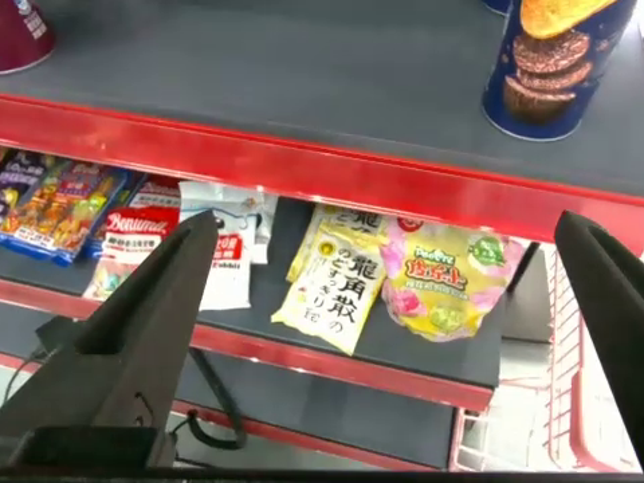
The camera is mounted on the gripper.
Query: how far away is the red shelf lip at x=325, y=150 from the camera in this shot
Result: 11.4 inches
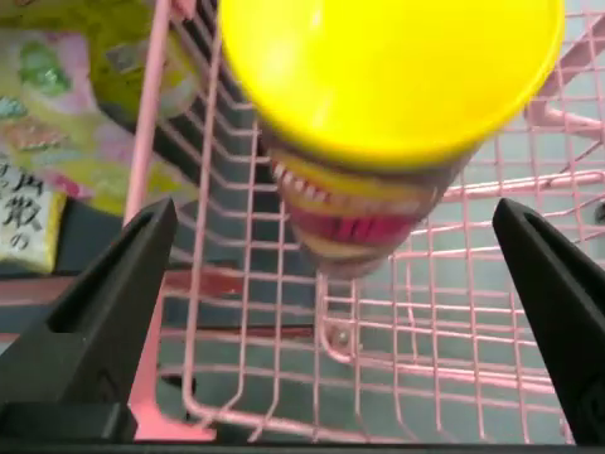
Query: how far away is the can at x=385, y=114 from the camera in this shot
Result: 3.0 inches
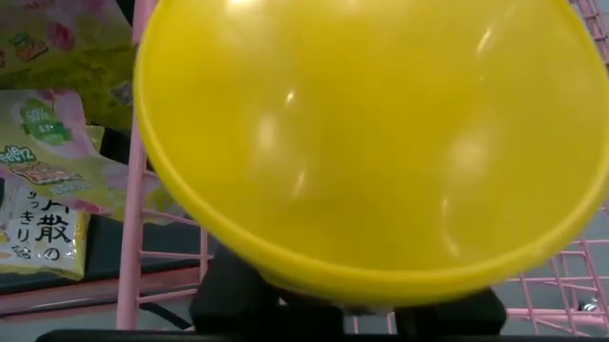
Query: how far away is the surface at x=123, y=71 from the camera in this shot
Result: 11.6 inches
